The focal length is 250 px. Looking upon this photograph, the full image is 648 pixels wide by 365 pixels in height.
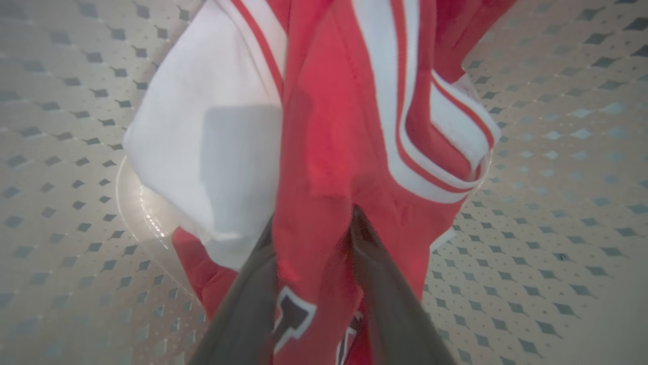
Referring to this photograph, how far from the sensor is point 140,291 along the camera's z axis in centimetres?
15.9

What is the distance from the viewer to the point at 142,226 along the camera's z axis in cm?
17.8

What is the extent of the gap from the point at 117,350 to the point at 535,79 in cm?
27.0

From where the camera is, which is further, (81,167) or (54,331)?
(81,167)

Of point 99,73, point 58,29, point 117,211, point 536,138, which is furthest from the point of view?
point 117,211

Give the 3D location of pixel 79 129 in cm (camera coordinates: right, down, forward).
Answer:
(-13.4, -3.6, 12.9)

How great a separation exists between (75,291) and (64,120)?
0.09 meters

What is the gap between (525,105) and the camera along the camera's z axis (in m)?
0.14

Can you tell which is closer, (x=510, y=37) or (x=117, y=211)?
(x=510, y=37)

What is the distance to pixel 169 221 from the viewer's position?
18.7cm

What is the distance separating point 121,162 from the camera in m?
0.17

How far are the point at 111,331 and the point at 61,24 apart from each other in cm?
14.9

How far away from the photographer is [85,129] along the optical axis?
132mm

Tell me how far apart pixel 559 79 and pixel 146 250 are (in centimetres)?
27.4

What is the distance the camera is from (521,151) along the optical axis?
14.7 centimetres

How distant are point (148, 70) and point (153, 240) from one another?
0.12m

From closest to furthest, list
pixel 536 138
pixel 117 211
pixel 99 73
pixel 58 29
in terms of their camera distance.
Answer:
pixel 58 29 < pixel 99 73 < pixel 536 138 < pixel 117 211

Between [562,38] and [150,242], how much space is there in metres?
0.27

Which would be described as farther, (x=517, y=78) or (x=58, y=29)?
(x=517, y=78)

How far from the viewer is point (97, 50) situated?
0.358ft

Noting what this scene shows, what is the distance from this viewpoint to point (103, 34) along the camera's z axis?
0.10 m

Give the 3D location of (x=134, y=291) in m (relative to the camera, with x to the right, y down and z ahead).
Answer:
(-0.123, 0.063, 0.155)

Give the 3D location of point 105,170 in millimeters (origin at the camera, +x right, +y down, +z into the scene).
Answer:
(-142, -16, 156)
